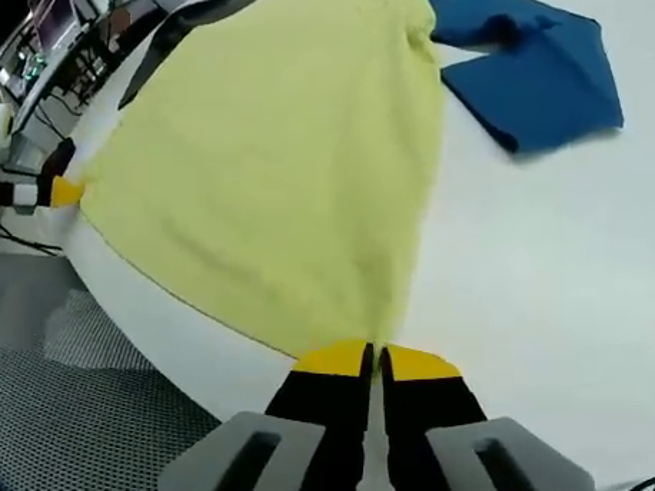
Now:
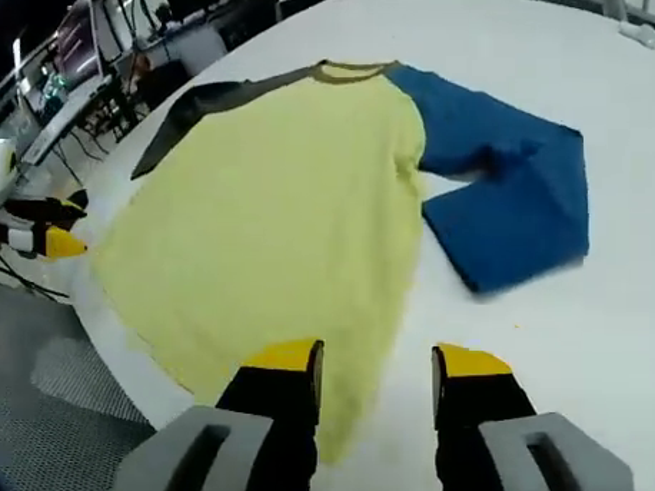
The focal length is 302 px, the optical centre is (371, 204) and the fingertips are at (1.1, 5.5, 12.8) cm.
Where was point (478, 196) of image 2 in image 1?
[500, 64]
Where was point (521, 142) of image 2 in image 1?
[536, 18]
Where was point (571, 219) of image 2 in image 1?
[600, 91]
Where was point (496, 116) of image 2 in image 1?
[508, 0]
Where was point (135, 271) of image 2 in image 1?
[124, 197]
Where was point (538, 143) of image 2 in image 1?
[554, 21]
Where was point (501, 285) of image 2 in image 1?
[540, 147]
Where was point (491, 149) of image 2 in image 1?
[507, 19]
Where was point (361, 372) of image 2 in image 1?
[388, 256]
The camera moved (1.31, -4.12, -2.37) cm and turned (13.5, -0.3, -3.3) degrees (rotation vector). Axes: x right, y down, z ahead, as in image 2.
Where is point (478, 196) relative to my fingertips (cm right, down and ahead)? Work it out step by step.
Match in image 1: (500, 64)
Lens distortion: too large to triangulate
Depth ≈ 22.2 cm
Right of the camera ≈ 8.3 cm
Down from the camera ≈ -0.7 cm
Offset = (right, down, depth) - fingertips = (8.3, -0.7, 22.2) - (1.1, 5.5, 12.8) = (7.2, -6.2, 9.4) cm
Is that point where the fingertips would close? no
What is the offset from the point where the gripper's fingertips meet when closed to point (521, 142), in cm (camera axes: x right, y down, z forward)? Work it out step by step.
Match in image 1: (536, 18)
Lens distortion: too large to triangulate
Depth ≈ 23.5 cm
Right of the camera ≈ 13.0 cm
Down from the camera ≈ -5.4 cm
Offset = (right, down, depth) - fingertips = (13.0, -5.4, 23.5) - (1.1, 5.5, 12.8) = (11.9, -10.9, 10.7) cm
Is that point where the fingertips would close? no
